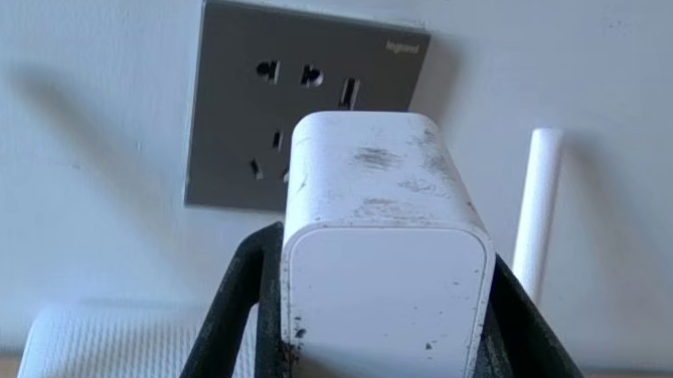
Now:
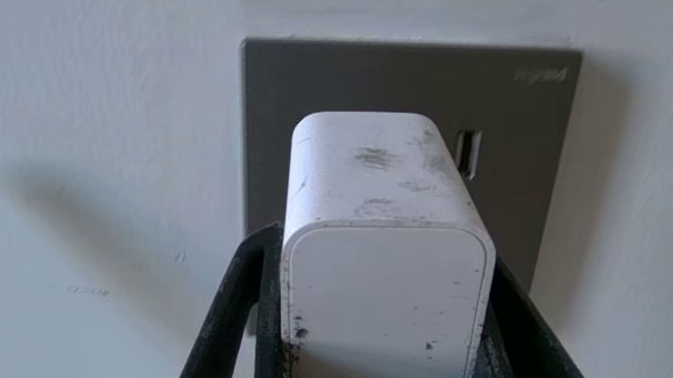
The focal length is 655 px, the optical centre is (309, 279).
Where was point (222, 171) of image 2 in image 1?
[178, 87]
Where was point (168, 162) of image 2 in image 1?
[138, 76]
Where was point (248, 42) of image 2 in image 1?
[207, 1]
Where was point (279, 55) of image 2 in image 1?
[229, 14]
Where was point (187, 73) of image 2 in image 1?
[159, 15]
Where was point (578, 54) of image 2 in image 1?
[428, 36]
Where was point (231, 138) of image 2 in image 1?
[187, 65]
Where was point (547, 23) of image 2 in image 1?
[411, 11]
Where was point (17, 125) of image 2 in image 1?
[24, 36]
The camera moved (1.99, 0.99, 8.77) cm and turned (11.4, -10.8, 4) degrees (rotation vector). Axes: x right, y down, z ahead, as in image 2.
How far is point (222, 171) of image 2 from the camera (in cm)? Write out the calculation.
Same point in image 1: (178, 87)
Lens distortion: small
Corrected for the turn = (178, 87) rotated by (-11.4, 10.8, -4) degrees = (298, 230)
Parallax in x = 298 − 222 = 76 px
Pixels from centre = 298 − 309 = -11 px
Depth = (focal length × move right − pixels from centre × move ahead) / parallax = (655 × 1.99 − (-11) × 8.77) / 76 = (1303.45 − (-96.47)) / 76 = 1399.92 / 76 = 18.4 cm
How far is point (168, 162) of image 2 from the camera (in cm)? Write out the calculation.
Same point in image 1: (138, 76)
Lens distortion: small
Corrected for the turn = (138, 76) rotated by (-11.4, 10.8, -4) degrees = (261, 224)
Parallax in x = 261 − 168 = 93 px
Pixels from centre = 261 − 309 = -48 px
Depth = (focal length × move right − pixels from centre × move ahead) / parallax = (655 × 1.99 − (-48) × 8.77) / 93 = (1303.45 − (-420.96)) / 93 = 1724.41 / 93 = 18.5 cm
